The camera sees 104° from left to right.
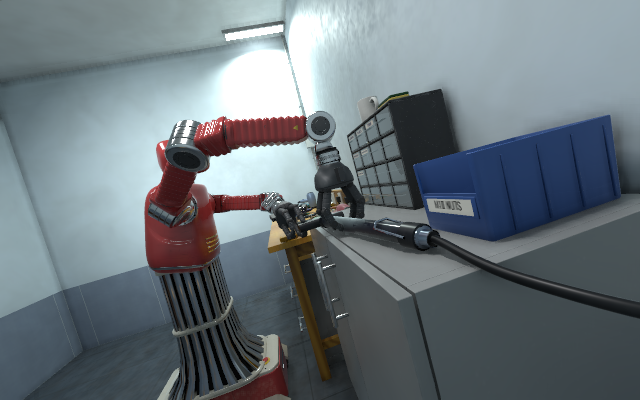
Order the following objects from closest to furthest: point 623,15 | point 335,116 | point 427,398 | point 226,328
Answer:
1. point 427,398
2. point 623,15
3. point 226,328
4. point 335,116

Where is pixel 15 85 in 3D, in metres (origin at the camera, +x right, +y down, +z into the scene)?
(-2.676, -1.006, 2.209)

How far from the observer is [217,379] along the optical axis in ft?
3.298

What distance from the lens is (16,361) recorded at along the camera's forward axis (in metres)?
1.810

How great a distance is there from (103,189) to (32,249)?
2.316ft

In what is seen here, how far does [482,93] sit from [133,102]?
9.396 ft

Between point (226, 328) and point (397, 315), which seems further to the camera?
point (226, 328)

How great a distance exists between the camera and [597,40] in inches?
14.75

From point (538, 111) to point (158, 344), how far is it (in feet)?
8.928

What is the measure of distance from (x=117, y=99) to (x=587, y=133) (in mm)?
3134

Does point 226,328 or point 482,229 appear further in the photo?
point 226,328

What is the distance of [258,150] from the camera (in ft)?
8.442

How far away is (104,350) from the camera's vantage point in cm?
222.7

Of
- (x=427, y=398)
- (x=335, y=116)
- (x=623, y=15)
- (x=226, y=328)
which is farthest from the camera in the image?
(x=335, y=116)

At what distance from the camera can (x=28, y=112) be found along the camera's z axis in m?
2.230

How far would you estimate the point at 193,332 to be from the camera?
1.002m

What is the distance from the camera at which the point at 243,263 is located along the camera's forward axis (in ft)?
8.431

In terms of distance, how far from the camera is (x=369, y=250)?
17.49 inches

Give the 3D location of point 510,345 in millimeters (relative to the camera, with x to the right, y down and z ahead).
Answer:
(218, 166, 287)

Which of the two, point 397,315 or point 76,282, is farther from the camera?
point 76,282

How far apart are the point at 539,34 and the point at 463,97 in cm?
19.8

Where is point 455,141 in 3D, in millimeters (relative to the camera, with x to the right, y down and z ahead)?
(380, -164, 704)

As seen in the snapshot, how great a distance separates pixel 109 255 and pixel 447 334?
3.000m
